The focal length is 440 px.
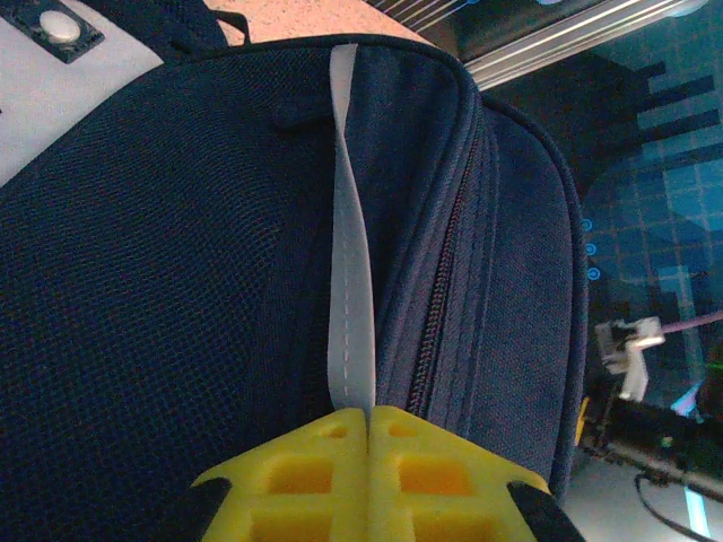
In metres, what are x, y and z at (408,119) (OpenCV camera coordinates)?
(0.015, -0.048, 0.140)

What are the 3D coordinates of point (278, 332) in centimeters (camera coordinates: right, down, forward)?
(-2.2, 1.7, 11.9)

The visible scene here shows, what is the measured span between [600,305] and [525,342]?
61.0 centimetres

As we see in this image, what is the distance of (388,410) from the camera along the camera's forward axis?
3.41 inches

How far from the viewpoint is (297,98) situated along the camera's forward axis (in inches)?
6.17

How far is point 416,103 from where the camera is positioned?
14.4 cm

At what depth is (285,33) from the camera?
15.48 inches

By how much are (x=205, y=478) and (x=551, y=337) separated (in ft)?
0.345

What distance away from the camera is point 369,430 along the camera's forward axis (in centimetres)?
7.8

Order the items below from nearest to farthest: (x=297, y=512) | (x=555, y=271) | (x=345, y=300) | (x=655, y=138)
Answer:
(x=297, y=512), (x=345, y=300), (x=555, y=271), (x=655, y=138)

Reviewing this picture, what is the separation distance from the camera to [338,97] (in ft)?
0.474

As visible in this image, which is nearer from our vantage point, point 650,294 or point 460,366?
point 460,366

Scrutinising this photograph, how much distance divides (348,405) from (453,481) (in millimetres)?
30

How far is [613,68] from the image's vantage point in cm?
61.8

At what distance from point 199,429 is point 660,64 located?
722mm

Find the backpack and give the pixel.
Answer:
(171, 283)

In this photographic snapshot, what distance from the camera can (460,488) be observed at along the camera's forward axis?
0.228 ft

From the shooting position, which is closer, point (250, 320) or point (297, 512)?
point (297, 512)
